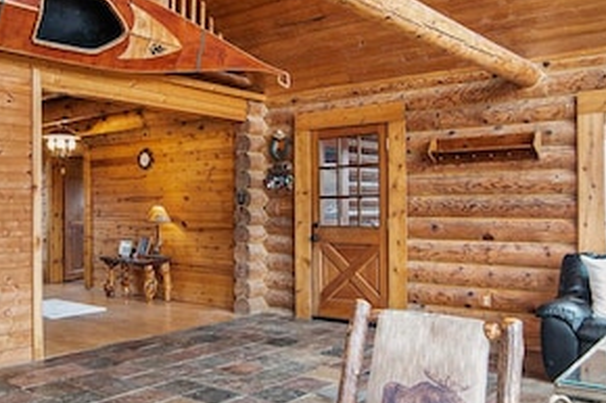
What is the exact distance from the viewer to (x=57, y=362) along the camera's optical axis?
4.64 meters

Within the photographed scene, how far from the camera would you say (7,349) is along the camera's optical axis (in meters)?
4.54

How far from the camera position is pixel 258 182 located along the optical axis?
23.9 feet

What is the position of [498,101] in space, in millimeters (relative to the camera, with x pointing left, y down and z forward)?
(-1758, -924, 5887)

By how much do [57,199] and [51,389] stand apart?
6327 mm

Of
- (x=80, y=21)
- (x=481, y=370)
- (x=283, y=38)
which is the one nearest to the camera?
(x=481, y=370)

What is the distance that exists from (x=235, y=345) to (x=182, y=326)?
101 cm

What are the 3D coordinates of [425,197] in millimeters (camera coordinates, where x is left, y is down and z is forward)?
(-1176, -40, 6273)

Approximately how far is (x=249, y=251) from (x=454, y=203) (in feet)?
7.87

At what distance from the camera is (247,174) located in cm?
718

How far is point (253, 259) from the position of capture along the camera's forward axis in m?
7.17

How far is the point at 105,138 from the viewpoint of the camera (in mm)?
9016

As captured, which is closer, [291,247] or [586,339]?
[586,339]

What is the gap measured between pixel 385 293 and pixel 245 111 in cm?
262

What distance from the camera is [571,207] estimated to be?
555cm

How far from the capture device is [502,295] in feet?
19.1

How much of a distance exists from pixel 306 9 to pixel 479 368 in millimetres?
5025

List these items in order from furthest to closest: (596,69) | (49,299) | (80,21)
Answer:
1. (49,299)
2. (596,69)
3. (80,21)

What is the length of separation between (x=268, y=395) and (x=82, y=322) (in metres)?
3.13

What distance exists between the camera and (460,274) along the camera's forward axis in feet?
19.9

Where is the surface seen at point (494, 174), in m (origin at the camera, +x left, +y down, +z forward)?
(-1.72, -0.25, 5.89)

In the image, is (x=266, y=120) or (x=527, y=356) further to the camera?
(x=266, y=120)

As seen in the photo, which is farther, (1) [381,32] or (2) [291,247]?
(2) [291,247]
